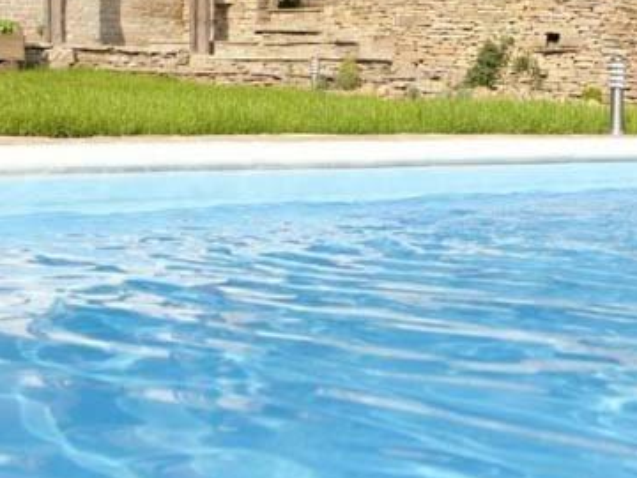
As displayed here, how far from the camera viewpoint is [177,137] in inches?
389

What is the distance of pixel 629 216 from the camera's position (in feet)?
23.8

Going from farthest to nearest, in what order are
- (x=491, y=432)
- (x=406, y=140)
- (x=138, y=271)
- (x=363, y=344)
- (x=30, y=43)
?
(x=30, y=43), (x=406, y=140), (x=138, y=271), (x=363, y=344), (x=491, y=432)

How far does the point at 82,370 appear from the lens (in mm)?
4028

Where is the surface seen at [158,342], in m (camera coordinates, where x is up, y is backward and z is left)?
(-0.30, -4.43, 0.46)

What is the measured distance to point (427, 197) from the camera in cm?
774

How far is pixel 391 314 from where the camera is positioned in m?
4.87

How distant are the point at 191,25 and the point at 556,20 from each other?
4711mm

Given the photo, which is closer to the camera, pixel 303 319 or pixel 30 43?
pixel 303 319

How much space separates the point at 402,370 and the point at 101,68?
14150mm

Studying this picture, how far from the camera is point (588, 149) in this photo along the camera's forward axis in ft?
27.9

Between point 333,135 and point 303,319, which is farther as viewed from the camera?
point 333,135

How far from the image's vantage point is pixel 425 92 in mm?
18630

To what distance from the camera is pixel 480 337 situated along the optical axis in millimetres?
4452

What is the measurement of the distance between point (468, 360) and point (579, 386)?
453 millimetres

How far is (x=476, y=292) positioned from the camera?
17.3 feet

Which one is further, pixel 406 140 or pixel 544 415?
pixel 406 140

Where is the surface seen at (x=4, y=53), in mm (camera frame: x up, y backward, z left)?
(2041, -16577, 3413)

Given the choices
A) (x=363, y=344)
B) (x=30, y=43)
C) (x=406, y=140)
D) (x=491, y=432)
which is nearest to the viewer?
(x=491, y=432)

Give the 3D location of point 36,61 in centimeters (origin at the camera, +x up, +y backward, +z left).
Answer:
(206, -1734, 322)

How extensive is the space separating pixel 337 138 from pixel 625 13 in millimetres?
10853

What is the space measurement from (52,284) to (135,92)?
7.40m

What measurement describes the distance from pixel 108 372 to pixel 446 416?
1.01 m
